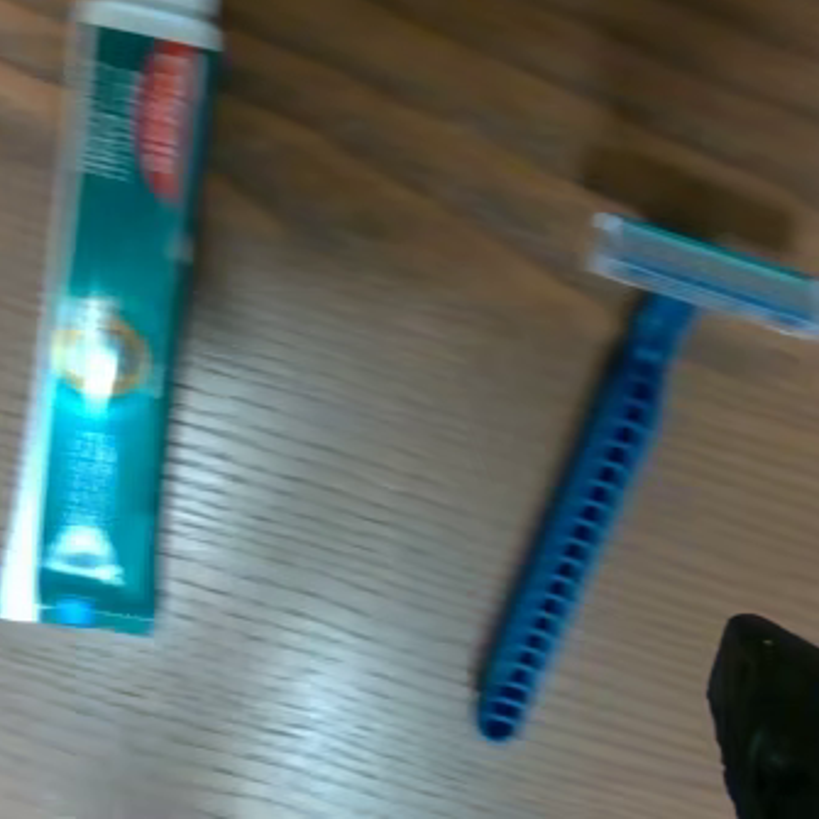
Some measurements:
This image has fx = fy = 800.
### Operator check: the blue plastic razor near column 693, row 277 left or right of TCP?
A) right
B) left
A)

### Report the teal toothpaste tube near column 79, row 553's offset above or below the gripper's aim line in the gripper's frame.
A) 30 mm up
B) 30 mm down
B)

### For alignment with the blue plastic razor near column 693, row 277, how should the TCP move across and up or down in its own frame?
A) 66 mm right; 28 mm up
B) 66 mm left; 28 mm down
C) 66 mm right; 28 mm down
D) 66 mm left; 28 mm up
A)

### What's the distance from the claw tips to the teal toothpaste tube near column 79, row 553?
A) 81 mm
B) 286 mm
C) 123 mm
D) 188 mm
A)

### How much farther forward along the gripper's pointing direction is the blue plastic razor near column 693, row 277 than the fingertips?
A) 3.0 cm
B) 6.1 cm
B)

